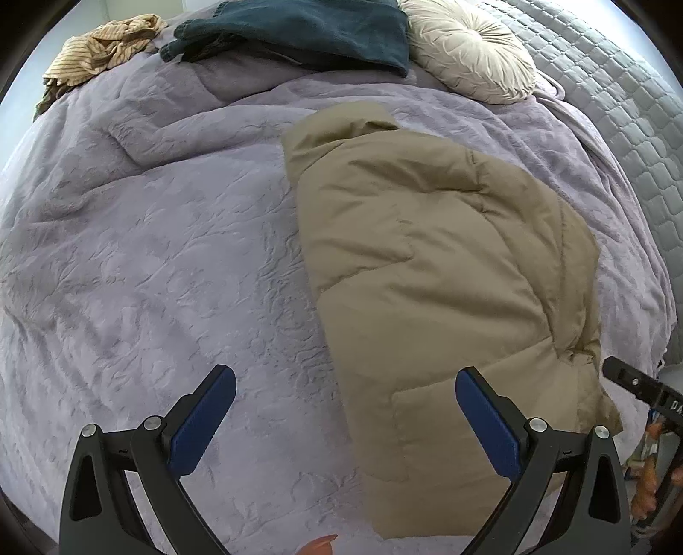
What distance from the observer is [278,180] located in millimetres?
262

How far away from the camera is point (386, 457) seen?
0.14m

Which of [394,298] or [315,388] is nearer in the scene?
[394,298]

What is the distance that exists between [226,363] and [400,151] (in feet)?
0.73

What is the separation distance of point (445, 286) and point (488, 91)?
490 mm

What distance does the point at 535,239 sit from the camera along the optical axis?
0.17 m

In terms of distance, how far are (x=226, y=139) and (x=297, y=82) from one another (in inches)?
7.25

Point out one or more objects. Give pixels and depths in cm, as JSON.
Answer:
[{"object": "jacket", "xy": [444, 273], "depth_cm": 15.2}, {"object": "lavender blanket", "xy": [150, 265], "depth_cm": 21.7}]

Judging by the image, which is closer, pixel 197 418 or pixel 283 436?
pixel 197 418

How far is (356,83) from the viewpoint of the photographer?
0.35 metres

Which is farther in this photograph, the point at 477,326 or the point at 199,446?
the point at 477,326

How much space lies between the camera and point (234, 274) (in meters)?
0.23

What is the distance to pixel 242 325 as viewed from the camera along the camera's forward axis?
21.8 cm

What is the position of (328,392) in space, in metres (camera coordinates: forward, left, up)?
(0.213, 0.012, -0.087)

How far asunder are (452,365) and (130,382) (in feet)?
0.91

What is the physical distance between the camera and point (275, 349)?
217mm

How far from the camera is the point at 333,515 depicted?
0.571 feet

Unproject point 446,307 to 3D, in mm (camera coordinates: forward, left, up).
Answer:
(151, -63, -10)
